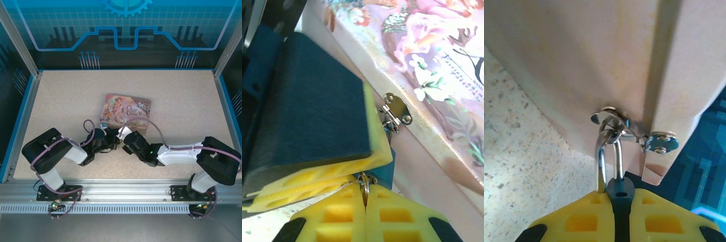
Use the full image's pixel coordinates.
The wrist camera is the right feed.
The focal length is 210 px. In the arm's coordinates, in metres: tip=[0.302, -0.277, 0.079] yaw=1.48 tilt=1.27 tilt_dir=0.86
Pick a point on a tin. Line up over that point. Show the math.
Tin: pixel (581, 57)
Where the gripper would land: (493, 148)
Gap right in the picture ≈ 0.027 m
Gap up in the picture ≈ 0.051 m
Picture right, in the arm's axes = (cos(yaw), sin(yaw)) = (cos(1.48), sin(1.48)) = (0.091, 0.996)
Picture up, in the arm's axes = (-sin(yaw), cos(yaw)) = (-0.996, 0.091)
Move = gap right × picture right + gap up × picture up = 0.027 × (0.091, 0.996) + 0.051 × (-0.996, 0.091) = (-0.048, 0.032) m
New position = tip + move = (0.302, -0.277) + (-0.048, 0.032) = (0.254, -0.245) m
Length of the move = √((-0.048)² + 0.032²) = 0.058 m
Lined up before moving (within 0.02 m)? 0.058 ≥ 0.02, so no
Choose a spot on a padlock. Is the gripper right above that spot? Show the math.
Padlock: pixel (619, 190)
Where the gripper would land: (493, 148)
Gap right in the picture ≈ 0.002 m
Gap up in the picture ≈ 0.013 m (as if seen from straight overhead; perspective puts the point's pixel below the landing spot)
Picture right, in the arm's axes = (cos(yaw), sin(yaw)) = (cos(1.48), sin(1.48)) = (0.091, 0.996)
Picture up, in the arm's axes = (-sin(yaw), cos(yaw)) = (-0.996, 0.091)
Move = gap right × picture right + gap up × picture up = 0.002 × (0.091, 0.996) + 0.013 × (-0.996, 0.091) = (-0.013, 0.003) m
New position = tip + move = (0.302, -0.277) + (-0.013, 0.003) = (0.289, -0.274) m
Length of the move = √((-0.013)² + 0.003²) = 0.013 m
Lined up (within 0.02 m)? 0.013 < 0.02, so yes
